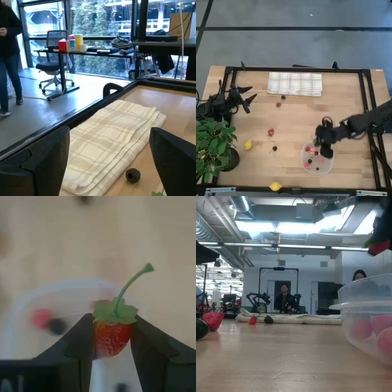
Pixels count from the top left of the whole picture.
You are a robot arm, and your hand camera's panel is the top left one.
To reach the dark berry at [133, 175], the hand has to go right.
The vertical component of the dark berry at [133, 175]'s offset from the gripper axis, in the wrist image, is 15.4 cm down.
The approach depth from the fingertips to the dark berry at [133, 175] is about 14.2 cm.
